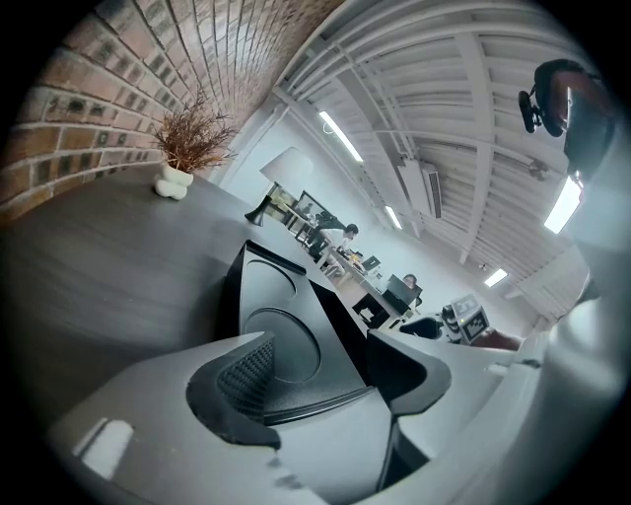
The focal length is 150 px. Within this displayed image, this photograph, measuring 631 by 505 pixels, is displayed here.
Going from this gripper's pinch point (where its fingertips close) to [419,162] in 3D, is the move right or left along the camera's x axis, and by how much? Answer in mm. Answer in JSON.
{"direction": "right", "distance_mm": 1679}

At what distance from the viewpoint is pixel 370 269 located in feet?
6.459

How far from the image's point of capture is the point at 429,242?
3.963 metres

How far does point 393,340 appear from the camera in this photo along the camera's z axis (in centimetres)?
8.2

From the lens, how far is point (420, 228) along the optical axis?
406.1 centimetres

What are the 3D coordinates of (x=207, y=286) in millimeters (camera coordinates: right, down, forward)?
(-179, 53, 205)

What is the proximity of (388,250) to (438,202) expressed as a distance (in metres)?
2.258

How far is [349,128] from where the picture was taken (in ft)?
7.947

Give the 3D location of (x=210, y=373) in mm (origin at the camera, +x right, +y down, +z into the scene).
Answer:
(-50, 55, 48)

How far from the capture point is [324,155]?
134.89 inches

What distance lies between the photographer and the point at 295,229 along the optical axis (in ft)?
12.429

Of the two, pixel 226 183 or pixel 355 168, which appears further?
pixel 355 168

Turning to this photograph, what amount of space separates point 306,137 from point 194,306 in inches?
157.33

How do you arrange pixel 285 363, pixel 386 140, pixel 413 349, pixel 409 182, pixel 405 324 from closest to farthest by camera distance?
1. pixel 413 349
2. pixel 285 363
3. pixel 405 324
4. pixel 386 140
5. pixel 409 182

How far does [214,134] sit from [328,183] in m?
4.033

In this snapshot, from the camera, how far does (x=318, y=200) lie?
4.061 metres

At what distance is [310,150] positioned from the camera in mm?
3215

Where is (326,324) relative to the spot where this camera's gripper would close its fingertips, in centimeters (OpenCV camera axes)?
(0.4, 5.2, 9.6)

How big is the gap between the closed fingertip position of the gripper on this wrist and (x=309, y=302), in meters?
0.126

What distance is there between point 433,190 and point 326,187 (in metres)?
2.651

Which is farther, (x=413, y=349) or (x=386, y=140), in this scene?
(x=386, y=140)

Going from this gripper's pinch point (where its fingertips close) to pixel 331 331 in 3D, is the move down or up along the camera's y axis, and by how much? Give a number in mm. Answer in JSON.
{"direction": "down", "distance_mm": 58}

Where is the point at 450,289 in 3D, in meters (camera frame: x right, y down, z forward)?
(3.620, 0.995, 3.285)

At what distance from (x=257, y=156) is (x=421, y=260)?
16.689ft

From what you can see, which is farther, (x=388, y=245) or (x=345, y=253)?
(x=388, y=245)

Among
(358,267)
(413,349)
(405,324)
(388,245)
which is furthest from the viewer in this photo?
(388,245)

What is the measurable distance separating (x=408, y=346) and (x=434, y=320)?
35.1cm
